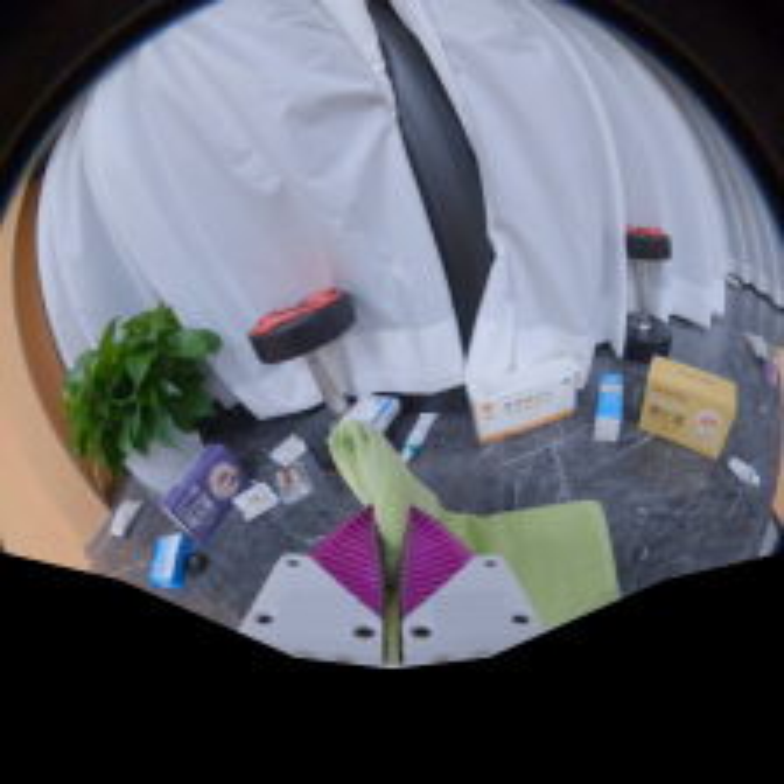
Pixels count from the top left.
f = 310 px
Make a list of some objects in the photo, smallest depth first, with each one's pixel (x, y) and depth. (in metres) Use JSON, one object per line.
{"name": "blue and white box", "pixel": [169, 558], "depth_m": 0.358}
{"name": "black round cap", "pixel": [197, 561], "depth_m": 0.366}
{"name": "red and black dumbbell", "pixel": [306, 327], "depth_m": 0.373}
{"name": "blue and white box", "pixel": [610, 397], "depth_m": 0.378}
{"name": "white and orange box", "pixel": [544, 393], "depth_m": 0.415}
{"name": "purple box", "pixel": [204, 495], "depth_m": 0.439}
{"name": "small white packet", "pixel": [257, 498], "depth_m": 0.484}
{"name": "small white packet", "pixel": [295, 484], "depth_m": 0.501}
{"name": "white tube", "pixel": [425, 421], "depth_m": 0.537}
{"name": "small white packet", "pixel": [292, 449], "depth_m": 0.588}

